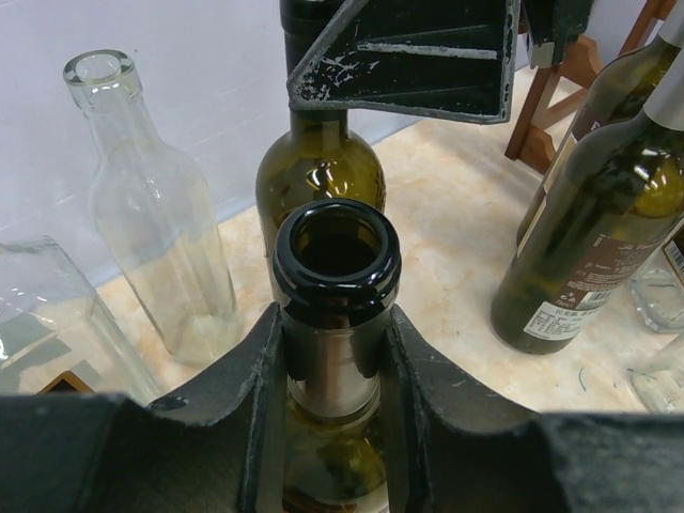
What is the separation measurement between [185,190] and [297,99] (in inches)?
4.38

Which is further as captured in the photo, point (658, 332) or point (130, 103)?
point (658, 332)

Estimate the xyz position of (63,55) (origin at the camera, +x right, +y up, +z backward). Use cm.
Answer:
(-19.4, 14.1, -31.7)

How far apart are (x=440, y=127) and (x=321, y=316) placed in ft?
1.80

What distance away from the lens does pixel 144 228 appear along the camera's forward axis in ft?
0.82

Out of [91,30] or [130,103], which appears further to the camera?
[91,30]

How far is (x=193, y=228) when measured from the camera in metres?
0.27

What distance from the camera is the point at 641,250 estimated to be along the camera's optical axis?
0.28m

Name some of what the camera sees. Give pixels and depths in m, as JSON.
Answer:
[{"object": "wine bottle", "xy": [336, 251], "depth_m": 0.115}]

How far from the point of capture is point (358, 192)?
0.25m

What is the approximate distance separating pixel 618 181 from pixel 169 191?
0.819 ft

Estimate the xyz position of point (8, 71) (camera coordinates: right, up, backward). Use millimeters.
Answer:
(-223, 124, -302)

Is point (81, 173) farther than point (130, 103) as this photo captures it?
Yes

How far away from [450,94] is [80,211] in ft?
1.17

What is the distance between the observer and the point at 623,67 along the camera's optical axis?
1.043 ft

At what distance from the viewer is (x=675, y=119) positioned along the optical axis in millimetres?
235

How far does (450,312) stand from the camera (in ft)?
1.41

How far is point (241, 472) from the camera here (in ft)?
0.20
